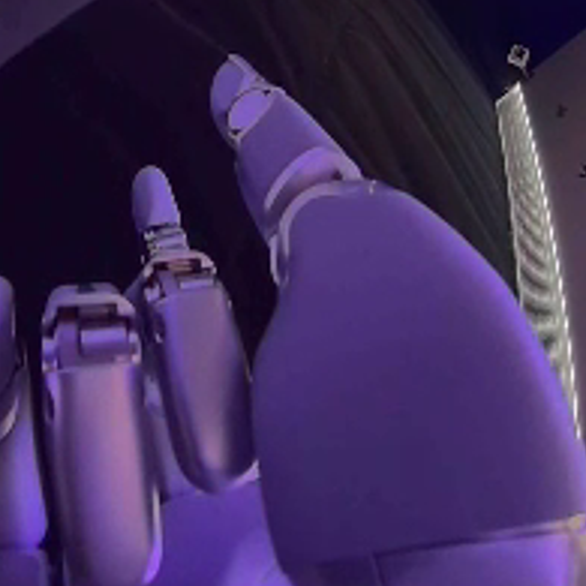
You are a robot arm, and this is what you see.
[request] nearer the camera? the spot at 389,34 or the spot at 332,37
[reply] The spot at 332,37, by the look of it.
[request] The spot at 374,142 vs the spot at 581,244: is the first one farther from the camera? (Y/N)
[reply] N
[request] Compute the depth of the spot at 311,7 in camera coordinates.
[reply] Approximately 121 cm.
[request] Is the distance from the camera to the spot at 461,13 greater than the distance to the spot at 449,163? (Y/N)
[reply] Y
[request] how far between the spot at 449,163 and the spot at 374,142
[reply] Roughly 63 cm.
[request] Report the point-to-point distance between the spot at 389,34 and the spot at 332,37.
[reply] About 57 cm.
